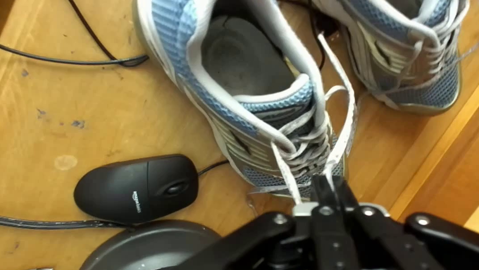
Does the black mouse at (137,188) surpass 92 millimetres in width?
no
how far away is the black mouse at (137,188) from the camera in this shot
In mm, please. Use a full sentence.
By my estimate, the black mouse at (137,188) is 284 millimetres from the camera.
